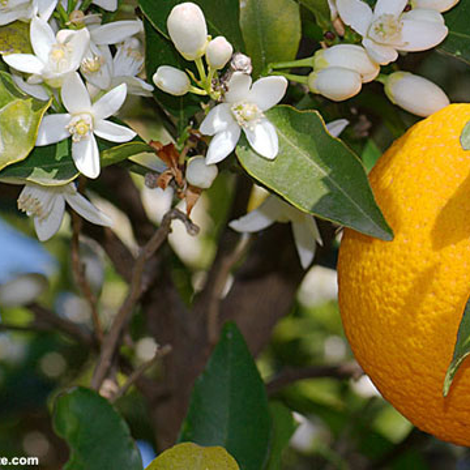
(1) What distance separates the white blossom near x=244, y=116 from the camera? Reply in plain English.
Solution: The white blossom near x=244, y=116 sits about 0.343 m away.
(2) Between the white flower bud near x=347, y=60 and the spot at x=214, y=311, which is nearer the lens? Reply in plain English.
Solution: The white flower bud near x=347, y=60 is closer.
(3) Straight-line distance, the white blossom near x=244, y=116 to the white flower bud near x=347, y=60? Reply in plain English.
Solution: My estimate is 0.029 m.
(4) How much distance separates the camera from the ripe orange near x=440, y=287? Reply in plain English.
Solution: 0.330 m from the camera.
(5) At what distance from the camera does the spot at x=171, y=82 appear? Reply in plain English.
Solution: The depth is 0.343 m.
(6) I'd like the distance from the camera to the spot at x=456, y=250. Reply in plain English.
Solution: Looks like 0.328 m.
(7) Compute the depth of the spot at x=265, y=145 in camera coordinates. Reply in plain English.
Solution: Estimated at 0.344 m.
